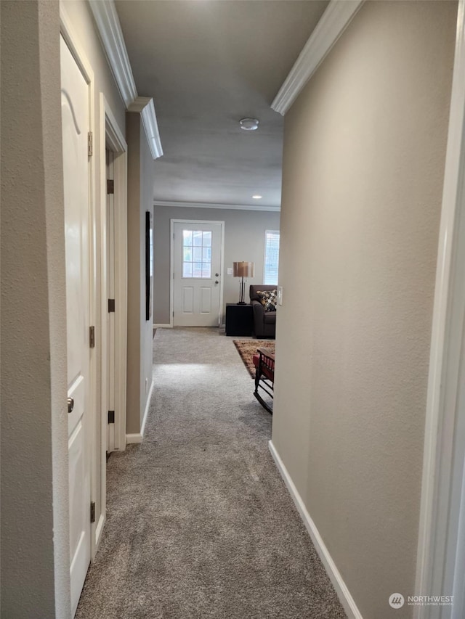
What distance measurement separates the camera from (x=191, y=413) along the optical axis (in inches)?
132

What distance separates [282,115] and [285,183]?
1.63 feet

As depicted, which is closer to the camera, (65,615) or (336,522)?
(65,615)

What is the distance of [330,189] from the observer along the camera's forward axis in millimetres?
1662

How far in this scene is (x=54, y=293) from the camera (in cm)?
68

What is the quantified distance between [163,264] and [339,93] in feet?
19.6

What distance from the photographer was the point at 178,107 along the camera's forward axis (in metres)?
2.64

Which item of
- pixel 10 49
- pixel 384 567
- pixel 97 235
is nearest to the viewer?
pixel 10 49

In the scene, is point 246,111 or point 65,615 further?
point 246,111

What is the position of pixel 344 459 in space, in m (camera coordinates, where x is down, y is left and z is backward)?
(0.60, -0.45, -1.47)

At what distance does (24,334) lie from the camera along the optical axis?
0.66 metres

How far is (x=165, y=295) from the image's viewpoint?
24.1 ft

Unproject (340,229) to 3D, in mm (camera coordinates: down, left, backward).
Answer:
(-335, -452, -1554)

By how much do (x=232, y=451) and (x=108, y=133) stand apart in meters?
2.20

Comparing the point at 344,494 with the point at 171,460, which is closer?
the point at 344,494

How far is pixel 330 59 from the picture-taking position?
1689mm

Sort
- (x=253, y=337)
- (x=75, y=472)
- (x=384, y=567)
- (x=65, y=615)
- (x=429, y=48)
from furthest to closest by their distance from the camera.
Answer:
(x=253, y=337) → (x=75, y=472) → (x=384, y=567) → (x=429, y=48) → (x=65, y=615)

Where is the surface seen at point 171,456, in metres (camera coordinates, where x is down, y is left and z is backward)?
(1.02, 0.43, -2.57)

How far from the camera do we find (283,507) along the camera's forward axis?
2.06m

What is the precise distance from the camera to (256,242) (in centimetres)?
753

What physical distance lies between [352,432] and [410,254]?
0.72 meters

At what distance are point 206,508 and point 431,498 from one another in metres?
1.40

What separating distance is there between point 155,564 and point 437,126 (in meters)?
1.93
